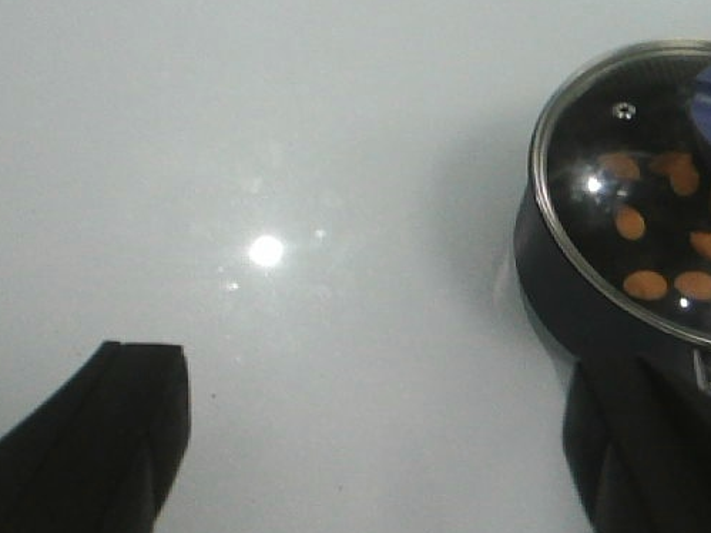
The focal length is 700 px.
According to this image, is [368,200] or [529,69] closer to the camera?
[368,200]

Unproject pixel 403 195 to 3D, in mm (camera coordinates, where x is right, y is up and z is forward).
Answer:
(30, 44, 433)

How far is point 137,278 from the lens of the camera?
0.41 meters

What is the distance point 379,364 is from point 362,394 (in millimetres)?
19

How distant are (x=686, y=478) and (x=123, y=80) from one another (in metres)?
0.47

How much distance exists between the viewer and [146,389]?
0.10 metres

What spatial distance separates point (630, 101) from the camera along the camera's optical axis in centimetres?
35.6

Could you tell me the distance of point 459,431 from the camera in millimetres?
369

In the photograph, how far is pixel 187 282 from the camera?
1.343ft

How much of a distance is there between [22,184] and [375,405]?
0.848 feet

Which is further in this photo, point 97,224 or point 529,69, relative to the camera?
point 529,69

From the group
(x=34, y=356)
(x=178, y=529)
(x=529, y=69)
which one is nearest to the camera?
(x=178, y=529)

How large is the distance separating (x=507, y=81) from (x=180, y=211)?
0.771ft

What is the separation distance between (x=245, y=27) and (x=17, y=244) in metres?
0.21

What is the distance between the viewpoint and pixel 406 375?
383mm

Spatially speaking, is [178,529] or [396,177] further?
[396,177]

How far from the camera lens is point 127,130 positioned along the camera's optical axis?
0.46 m

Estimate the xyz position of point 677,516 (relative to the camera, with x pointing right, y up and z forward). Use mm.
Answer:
(34, -26, 74)

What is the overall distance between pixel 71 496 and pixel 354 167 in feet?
1.24

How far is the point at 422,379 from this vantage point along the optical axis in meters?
0.38

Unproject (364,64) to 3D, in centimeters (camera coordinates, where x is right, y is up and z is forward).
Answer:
(0.6, 14.1, 48.2)

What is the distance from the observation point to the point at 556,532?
0.35m

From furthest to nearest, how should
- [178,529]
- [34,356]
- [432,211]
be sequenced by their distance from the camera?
[432,211] → [34,356] → [178,529]
